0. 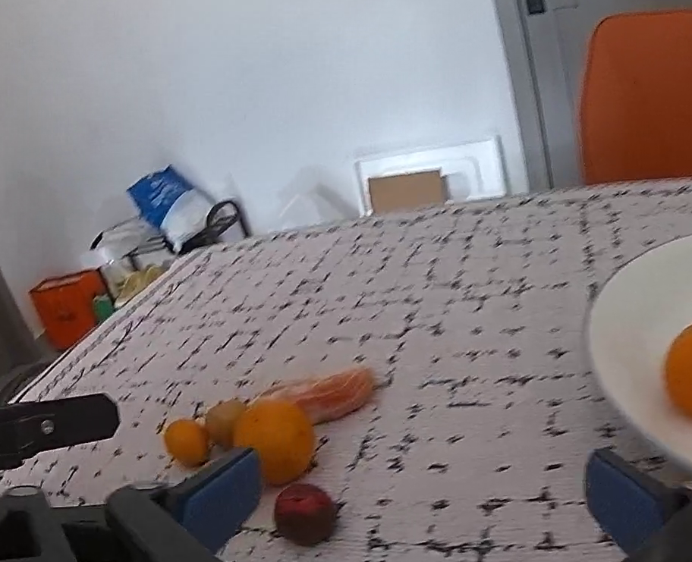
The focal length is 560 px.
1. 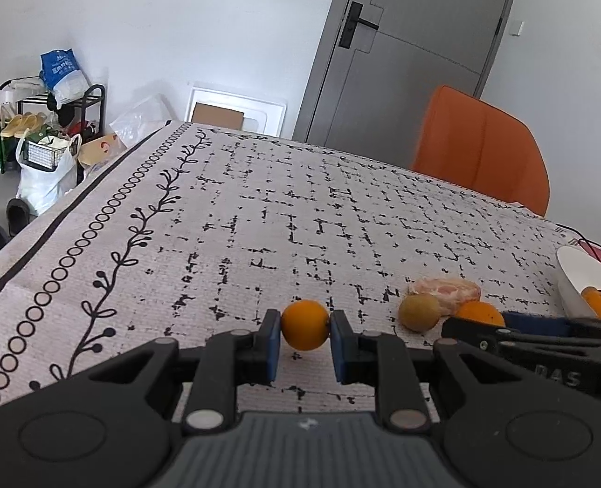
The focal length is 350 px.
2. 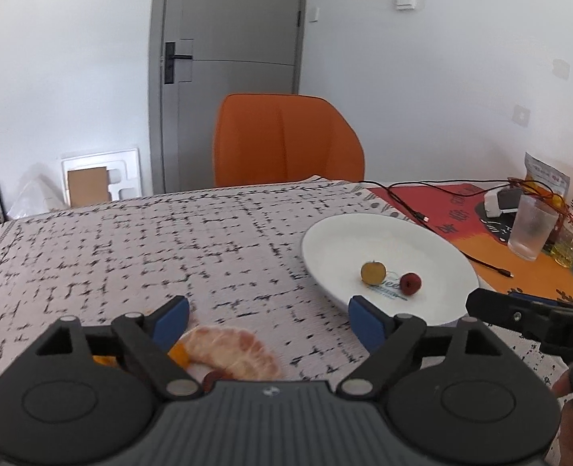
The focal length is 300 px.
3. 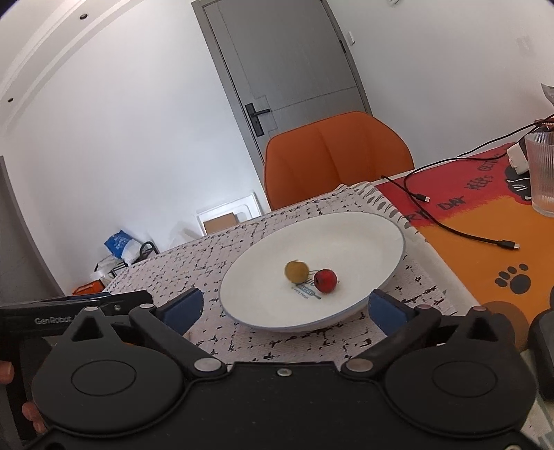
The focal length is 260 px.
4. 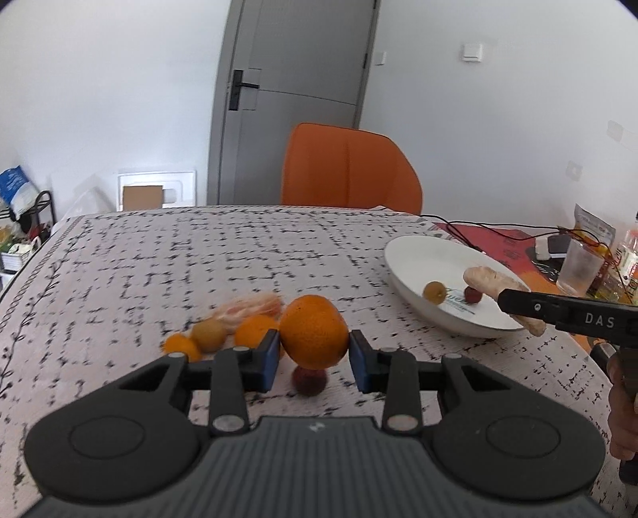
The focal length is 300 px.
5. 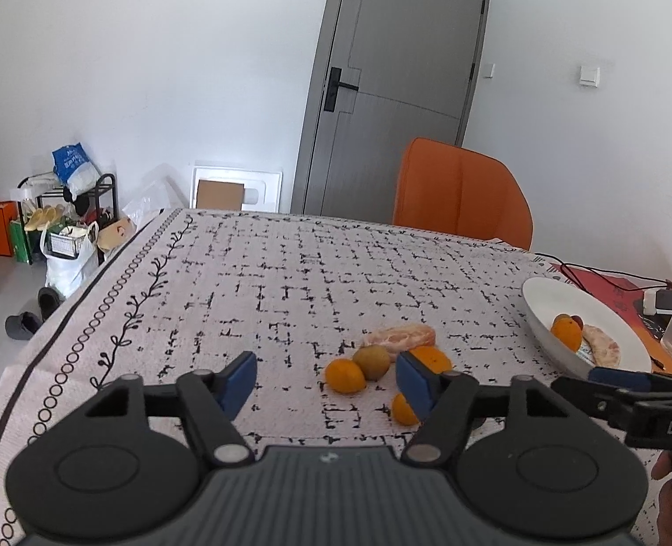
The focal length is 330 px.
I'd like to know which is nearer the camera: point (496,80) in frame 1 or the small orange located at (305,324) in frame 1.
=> The small orange located at (305,324) in frame 1.
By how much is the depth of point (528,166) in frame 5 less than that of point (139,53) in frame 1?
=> 0.185 metres.
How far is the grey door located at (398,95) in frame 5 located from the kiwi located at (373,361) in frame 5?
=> Around 1.644 metres.
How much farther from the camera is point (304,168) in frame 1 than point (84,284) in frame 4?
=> 0.150 metres.
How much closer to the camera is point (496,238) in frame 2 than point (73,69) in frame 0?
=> 1.499 metres.
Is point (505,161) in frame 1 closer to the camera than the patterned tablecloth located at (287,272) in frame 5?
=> No.
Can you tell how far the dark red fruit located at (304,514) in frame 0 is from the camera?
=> Around 0.205 metres.
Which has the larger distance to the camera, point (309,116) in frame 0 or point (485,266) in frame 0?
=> Point (309,116) in frame 0.
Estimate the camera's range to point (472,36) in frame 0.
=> Around 1.528 metres.
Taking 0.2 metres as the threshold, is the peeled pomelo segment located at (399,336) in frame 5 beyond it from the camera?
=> Yes.
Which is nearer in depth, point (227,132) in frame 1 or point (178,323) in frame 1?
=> Point (178,323) in frame 1.
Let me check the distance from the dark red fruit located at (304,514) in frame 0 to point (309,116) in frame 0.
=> Around 1.720 metres.
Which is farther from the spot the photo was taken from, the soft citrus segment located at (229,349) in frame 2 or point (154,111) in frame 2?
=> Point (154,111) in frame 2.
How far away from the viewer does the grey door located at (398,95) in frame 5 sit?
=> Around 1.507 metres.
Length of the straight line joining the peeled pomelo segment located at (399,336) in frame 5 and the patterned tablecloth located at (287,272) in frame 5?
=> Around 0.144 metres.
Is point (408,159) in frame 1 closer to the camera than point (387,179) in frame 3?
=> No.
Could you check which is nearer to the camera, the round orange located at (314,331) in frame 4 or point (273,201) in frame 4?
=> The round orange located at (314,331) in frame 4.
